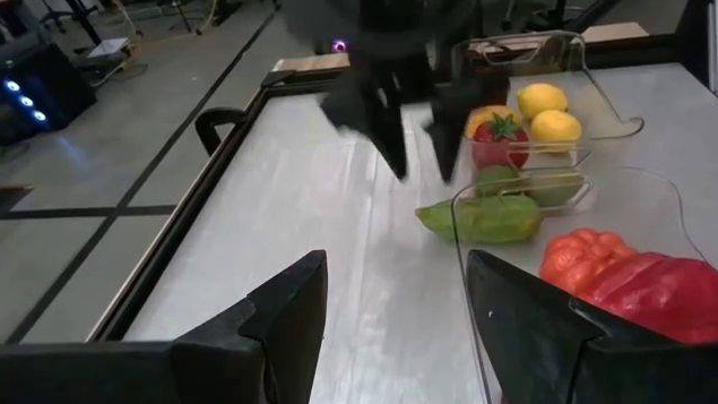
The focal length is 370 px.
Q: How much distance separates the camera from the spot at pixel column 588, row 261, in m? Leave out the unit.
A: 0.28
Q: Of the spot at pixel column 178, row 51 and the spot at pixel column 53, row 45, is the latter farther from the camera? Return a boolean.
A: false
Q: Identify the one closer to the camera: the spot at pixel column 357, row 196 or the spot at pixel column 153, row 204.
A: spot at pixel column 357, row 196
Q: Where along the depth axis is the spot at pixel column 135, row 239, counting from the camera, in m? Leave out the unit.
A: 1.71
